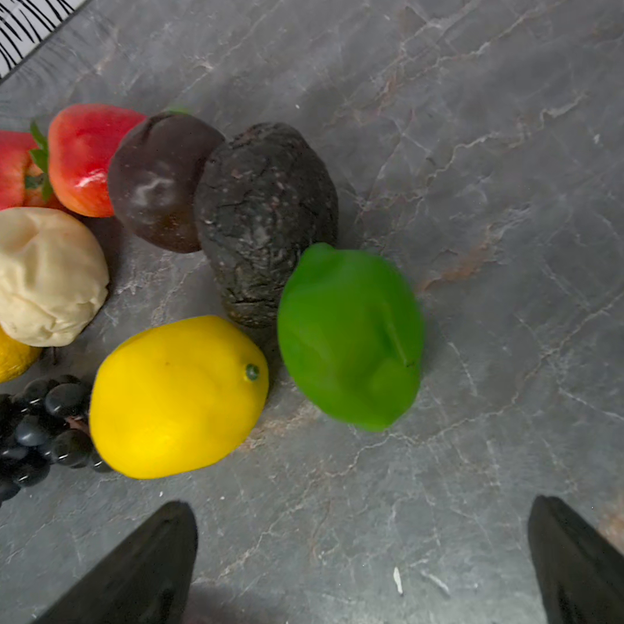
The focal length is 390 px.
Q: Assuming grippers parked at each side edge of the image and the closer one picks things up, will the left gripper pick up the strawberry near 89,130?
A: Yes.
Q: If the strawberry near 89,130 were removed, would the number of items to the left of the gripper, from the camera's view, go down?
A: Yes.
